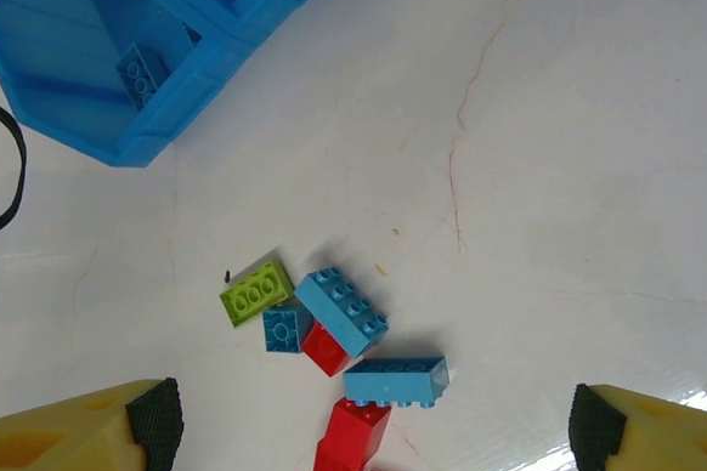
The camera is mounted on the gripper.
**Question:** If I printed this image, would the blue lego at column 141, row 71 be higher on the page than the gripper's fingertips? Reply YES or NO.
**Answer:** YES.

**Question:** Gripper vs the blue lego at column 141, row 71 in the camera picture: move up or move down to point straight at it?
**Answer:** Shift up.

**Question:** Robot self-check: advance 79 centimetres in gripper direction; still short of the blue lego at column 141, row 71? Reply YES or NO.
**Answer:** NO

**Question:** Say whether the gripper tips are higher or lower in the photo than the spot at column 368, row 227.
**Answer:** The gripper tips are lower in the photo.

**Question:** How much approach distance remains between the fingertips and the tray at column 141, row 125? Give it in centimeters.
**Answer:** Around 28.5 centimetres forward.

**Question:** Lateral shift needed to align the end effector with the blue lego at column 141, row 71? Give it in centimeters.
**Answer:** Estimate: 19.6 centimetres left.

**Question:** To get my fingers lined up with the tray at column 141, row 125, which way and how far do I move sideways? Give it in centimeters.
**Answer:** Approximately 17.5 centimetres left.

